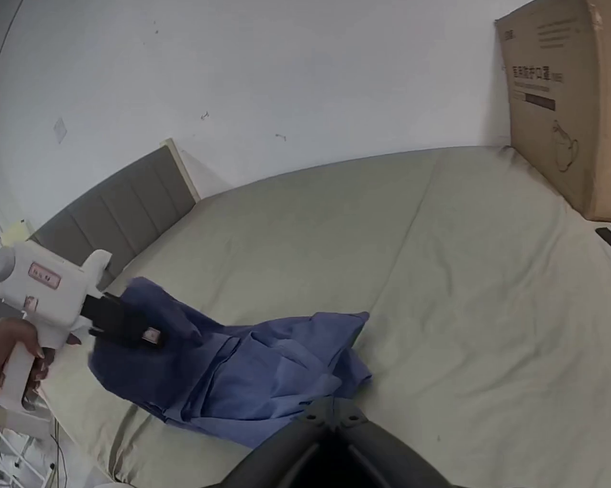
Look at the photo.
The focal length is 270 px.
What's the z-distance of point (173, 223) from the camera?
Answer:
1.259 metres
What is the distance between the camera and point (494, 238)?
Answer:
0.401 metres
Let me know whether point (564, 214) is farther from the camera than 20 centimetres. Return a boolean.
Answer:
True
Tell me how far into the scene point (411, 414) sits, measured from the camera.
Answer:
0.219 metres
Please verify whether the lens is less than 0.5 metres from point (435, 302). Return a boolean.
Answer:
True
